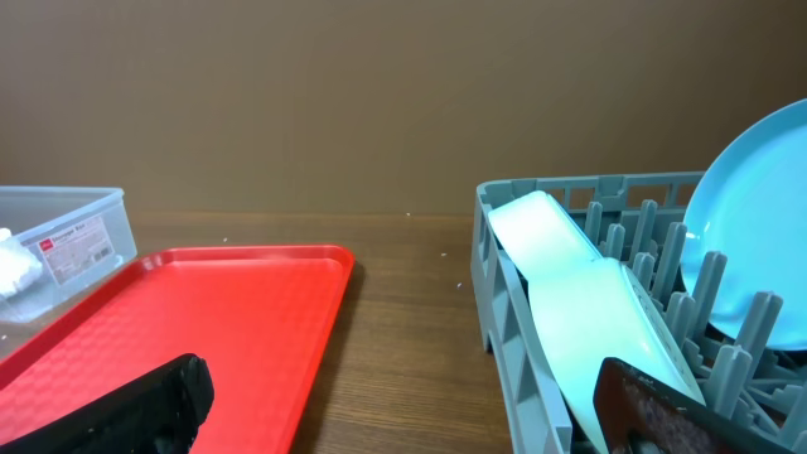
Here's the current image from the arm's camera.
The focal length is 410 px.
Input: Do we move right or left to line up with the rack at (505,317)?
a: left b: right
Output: b: right
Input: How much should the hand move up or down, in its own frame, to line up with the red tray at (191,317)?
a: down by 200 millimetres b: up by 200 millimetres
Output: a: down by 200 millimetres
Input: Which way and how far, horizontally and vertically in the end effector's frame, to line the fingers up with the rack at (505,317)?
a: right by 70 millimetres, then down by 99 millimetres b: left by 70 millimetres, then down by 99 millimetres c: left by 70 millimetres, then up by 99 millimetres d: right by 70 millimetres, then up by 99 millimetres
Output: a: right by 70 millimetres, then down by 99 millimetres
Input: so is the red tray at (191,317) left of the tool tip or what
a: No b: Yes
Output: b: Yes
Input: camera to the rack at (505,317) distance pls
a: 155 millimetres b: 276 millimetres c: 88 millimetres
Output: b: 276 millimetres
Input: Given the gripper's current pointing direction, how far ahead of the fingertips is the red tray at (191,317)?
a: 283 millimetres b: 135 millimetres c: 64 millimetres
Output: a: 283 millimetres
